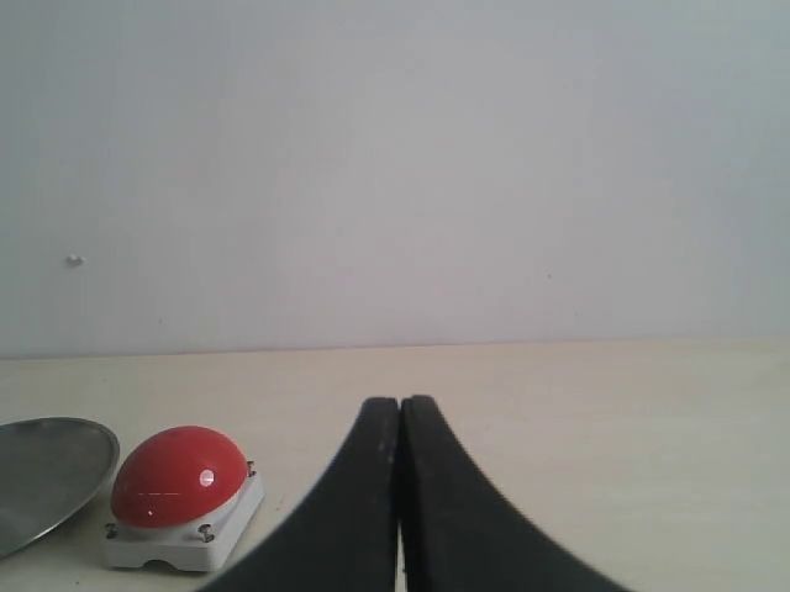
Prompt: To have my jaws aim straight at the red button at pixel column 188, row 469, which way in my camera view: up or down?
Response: down

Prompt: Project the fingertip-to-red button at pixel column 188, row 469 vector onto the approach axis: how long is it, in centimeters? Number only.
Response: 23.5

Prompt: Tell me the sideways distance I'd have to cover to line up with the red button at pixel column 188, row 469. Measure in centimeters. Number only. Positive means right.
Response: -13.4

